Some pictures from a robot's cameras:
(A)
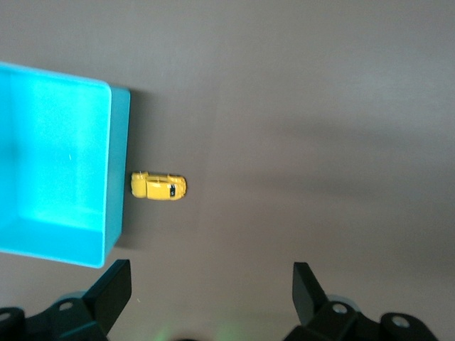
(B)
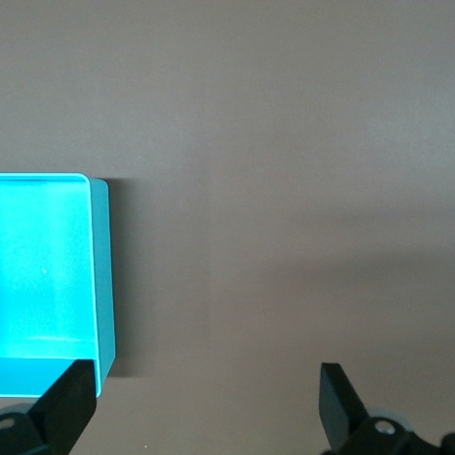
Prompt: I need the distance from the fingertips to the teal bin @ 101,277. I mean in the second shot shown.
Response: around 43.6 cm

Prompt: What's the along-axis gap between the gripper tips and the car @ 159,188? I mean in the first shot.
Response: around 35.5 cm

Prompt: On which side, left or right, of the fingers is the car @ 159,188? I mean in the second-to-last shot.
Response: left

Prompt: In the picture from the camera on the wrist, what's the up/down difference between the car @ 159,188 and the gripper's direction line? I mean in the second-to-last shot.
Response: up by 0.4 cm

